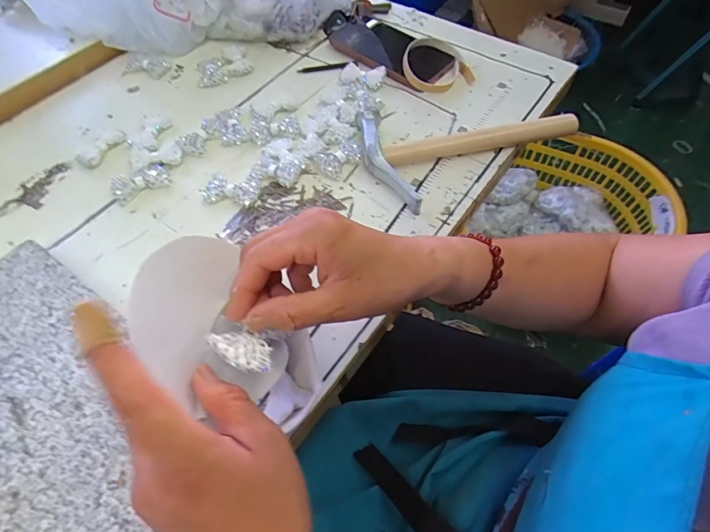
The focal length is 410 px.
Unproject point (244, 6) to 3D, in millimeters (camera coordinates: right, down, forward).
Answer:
(-151, -353, 555)

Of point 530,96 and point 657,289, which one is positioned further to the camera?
point 530,96

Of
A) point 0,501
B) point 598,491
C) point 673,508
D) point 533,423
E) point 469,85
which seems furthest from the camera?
point 469,85

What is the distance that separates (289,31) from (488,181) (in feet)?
1.11

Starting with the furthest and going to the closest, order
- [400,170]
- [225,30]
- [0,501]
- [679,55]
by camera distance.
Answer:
1. [679,55]
2. [225,30]
3. [400,170]
4. [0,501]

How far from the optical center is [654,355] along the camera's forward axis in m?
0.25

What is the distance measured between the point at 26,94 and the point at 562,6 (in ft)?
7.38

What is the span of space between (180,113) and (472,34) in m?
0.41

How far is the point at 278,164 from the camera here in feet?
1.45

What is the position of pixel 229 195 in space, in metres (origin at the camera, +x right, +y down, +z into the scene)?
(-0.131, -0.074, 0.427)

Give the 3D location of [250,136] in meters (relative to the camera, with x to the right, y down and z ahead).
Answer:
(-0.120, -0.150, 0.470)

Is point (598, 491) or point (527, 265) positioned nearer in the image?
point (598, 491)

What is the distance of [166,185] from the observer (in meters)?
0.44

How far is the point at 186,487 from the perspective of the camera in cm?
17.0

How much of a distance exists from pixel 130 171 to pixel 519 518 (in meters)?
0.47

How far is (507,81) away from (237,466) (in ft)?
1.73

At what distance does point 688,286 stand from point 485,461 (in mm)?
222

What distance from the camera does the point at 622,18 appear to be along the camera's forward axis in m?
1.88

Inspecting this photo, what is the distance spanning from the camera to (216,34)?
0.57 meters

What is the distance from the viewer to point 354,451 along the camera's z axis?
487 millimetres

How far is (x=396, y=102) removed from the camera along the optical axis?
0.50m

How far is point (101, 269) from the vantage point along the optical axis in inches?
15.52

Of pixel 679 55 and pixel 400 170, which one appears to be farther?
pixel 679 55
